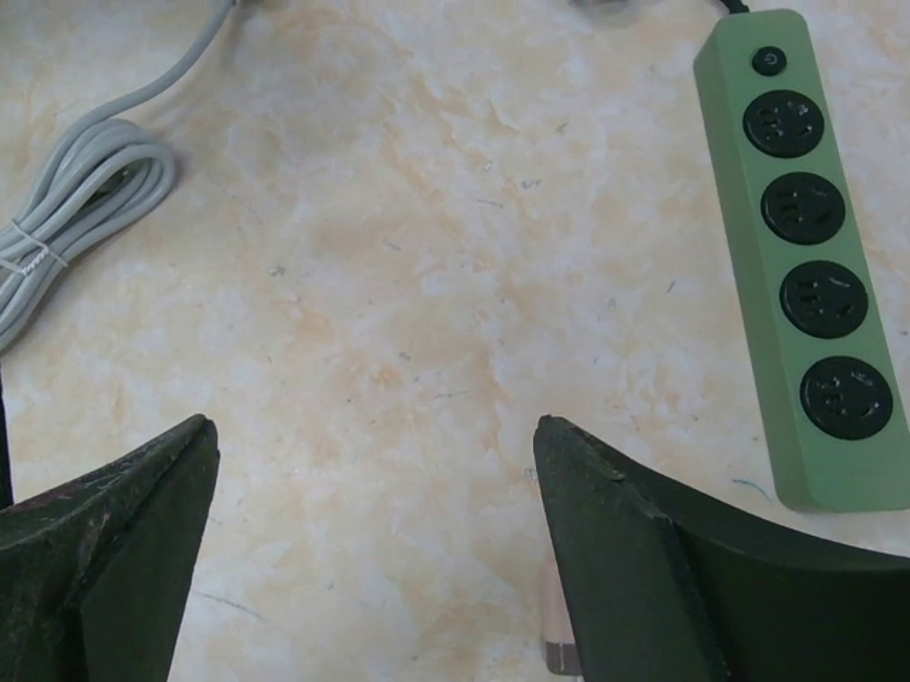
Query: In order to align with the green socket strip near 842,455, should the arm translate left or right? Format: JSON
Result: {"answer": "right"}
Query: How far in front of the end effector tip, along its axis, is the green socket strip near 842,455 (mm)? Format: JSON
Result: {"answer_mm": 50}
